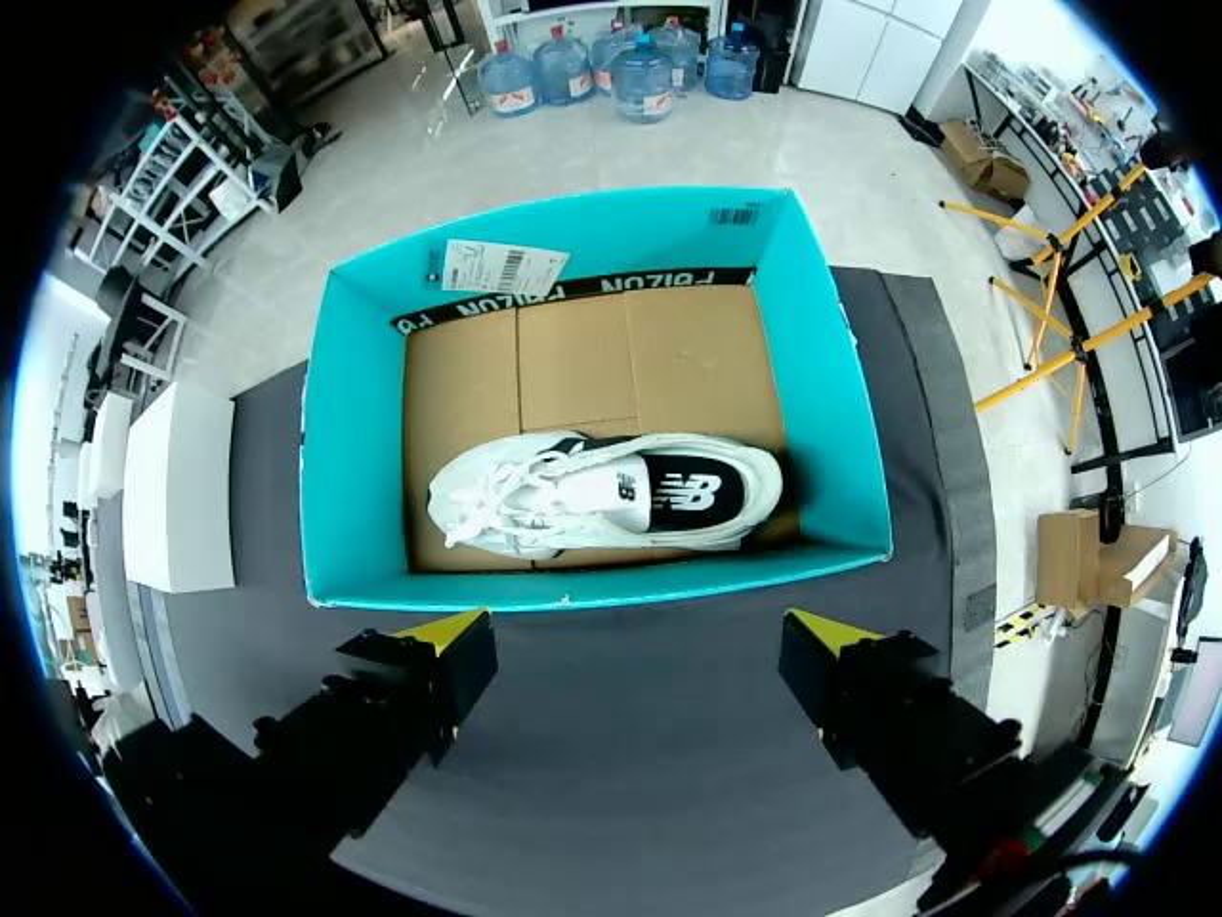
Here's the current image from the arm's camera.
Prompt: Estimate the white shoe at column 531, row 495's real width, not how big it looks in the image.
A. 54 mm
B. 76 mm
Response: B

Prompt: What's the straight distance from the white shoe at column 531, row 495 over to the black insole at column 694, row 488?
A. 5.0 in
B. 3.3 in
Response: A

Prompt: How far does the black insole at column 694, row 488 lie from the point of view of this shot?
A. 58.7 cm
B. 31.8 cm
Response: B

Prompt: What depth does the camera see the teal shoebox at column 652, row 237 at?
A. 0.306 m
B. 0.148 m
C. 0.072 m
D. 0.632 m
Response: A

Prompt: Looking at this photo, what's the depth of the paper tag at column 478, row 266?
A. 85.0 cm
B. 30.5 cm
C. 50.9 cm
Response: B

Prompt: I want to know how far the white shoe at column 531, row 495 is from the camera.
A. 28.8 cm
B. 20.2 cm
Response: A

